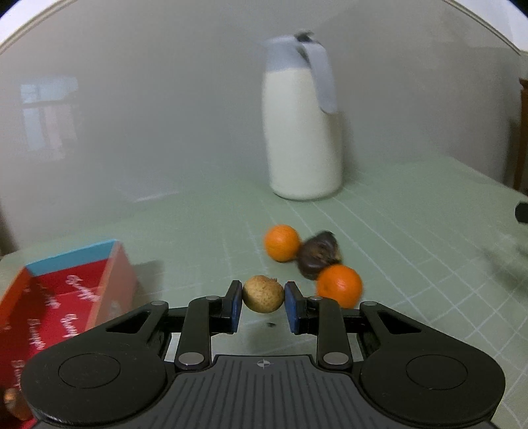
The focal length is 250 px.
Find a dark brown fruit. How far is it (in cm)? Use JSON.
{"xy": [318, 256], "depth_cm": 23.3}
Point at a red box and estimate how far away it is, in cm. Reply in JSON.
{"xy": [59, 297], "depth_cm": 23.4}
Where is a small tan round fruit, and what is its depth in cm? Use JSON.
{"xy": [263, 294], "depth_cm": 13.2}
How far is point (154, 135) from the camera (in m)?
0.410
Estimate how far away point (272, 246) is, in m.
0.256
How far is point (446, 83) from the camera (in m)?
0.459
